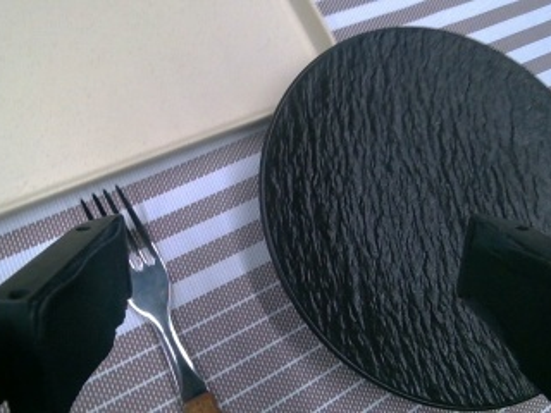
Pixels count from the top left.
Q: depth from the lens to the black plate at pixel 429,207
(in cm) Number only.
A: 21.6
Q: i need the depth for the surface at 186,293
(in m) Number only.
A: 0.186
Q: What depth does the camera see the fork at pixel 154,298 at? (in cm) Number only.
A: 18.0
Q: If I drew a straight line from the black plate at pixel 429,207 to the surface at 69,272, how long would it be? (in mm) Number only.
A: 195
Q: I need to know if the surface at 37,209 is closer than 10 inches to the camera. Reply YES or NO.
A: YES
